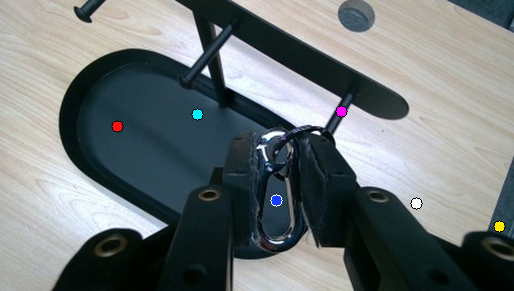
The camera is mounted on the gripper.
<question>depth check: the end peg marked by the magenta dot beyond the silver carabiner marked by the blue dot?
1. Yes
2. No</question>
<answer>2.</answer>
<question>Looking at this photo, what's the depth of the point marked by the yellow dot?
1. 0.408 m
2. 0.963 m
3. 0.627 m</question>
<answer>2.</answer>
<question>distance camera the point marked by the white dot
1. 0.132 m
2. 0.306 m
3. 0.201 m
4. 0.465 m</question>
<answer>2.</answer>
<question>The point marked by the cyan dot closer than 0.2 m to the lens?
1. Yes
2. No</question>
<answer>2.</answer>
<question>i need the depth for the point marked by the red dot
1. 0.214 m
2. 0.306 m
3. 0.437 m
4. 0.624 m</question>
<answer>2.</answer>
